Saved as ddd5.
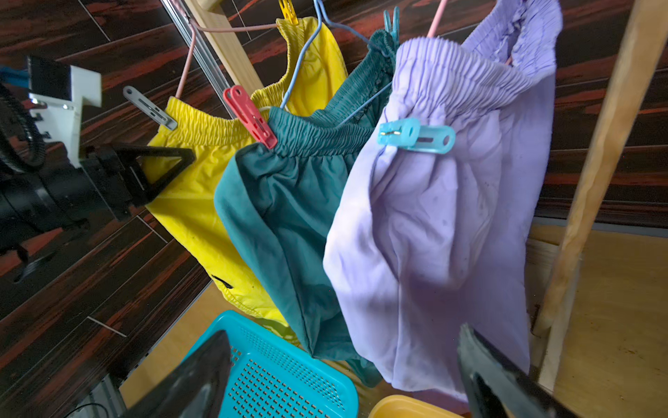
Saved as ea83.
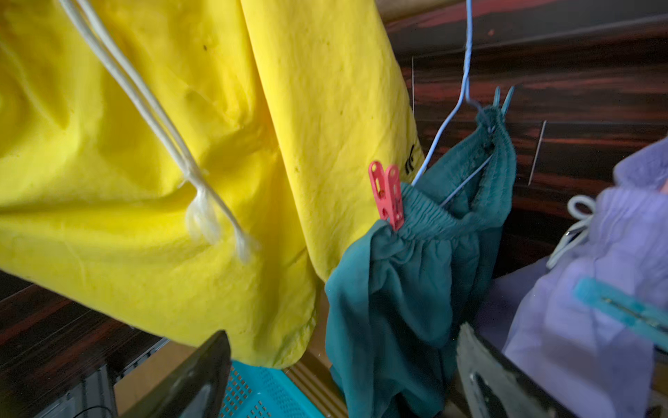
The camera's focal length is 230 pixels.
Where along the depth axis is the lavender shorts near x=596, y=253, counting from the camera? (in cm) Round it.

Maybe 13 cm.

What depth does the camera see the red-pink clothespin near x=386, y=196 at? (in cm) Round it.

I'd estimate 18 cm.

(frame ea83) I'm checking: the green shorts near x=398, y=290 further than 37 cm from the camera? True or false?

False.

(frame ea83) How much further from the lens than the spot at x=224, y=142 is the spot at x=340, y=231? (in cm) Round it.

That's about 3 cm.

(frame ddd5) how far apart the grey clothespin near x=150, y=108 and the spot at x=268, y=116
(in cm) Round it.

My estimate is 16 cm.

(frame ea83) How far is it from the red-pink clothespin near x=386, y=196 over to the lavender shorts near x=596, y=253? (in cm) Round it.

Estimated: 12 cm.

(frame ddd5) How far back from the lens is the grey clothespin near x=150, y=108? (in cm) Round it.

Depth: 27 cm.

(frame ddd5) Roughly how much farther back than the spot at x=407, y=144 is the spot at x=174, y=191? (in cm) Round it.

17 cm behind.

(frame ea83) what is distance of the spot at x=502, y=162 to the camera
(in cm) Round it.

Looks like 32 cm.

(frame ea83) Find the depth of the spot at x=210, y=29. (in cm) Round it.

The depth is 15 cm.

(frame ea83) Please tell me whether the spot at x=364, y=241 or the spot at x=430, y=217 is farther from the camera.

I think the spot at x=430, y=217.

